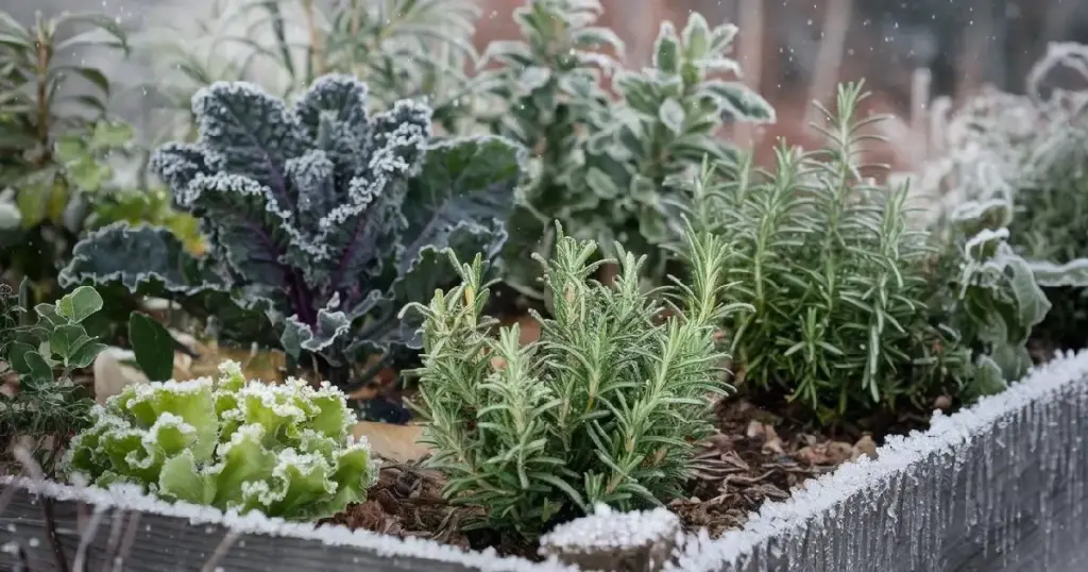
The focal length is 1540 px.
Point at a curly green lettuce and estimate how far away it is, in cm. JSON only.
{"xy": [230, 444], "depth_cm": 96.7}
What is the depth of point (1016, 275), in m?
1.280
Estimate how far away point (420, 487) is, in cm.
108.5
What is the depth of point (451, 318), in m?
0.985
